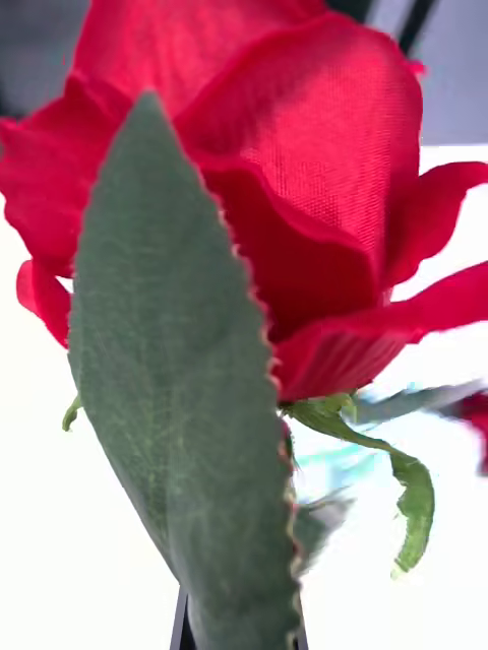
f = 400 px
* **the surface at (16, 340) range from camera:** 32.9 centimetres
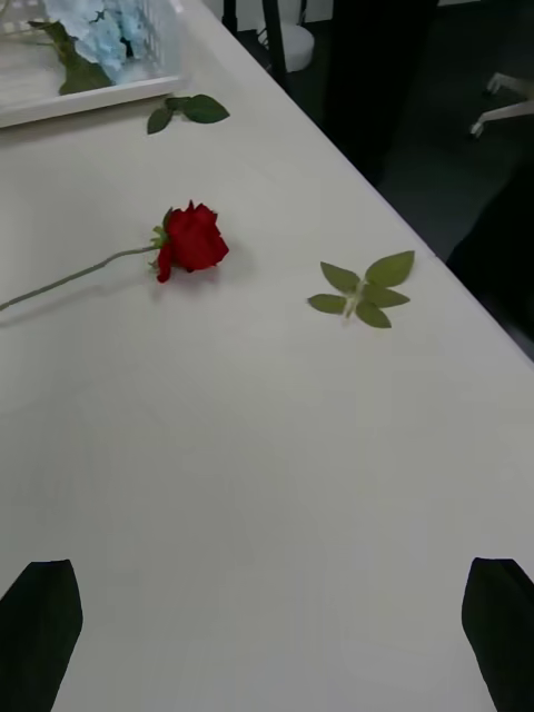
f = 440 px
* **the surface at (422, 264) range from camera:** 56.4 centimetres
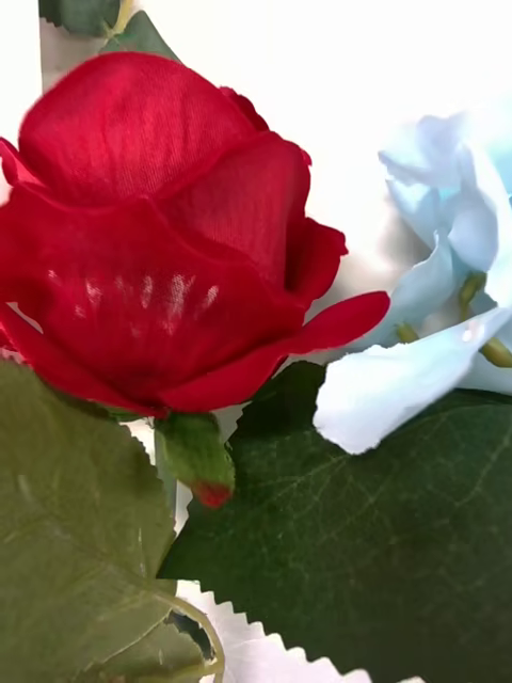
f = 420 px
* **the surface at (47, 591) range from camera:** 6.6 centimetres
